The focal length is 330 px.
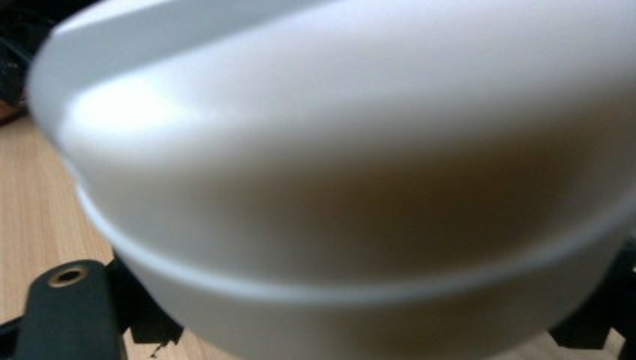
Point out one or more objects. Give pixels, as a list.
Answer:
- white container (353, 173)

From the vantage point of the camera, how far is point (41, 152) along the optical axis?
258 mm

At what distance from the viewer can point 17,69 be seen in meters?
0.261

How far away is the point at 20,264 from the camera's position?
172 millimetres

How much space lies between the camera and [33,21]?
0.305m

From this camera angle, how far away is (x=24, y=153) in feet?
0.849

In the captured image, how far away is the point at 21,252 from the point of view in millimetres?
178

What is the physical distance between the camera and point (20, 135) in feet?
0.929

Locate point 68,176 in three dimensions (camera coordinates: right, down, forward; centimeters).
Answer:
(-17.5, -0.3, 22.7)

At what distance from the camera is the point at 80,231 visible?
0.184 meters
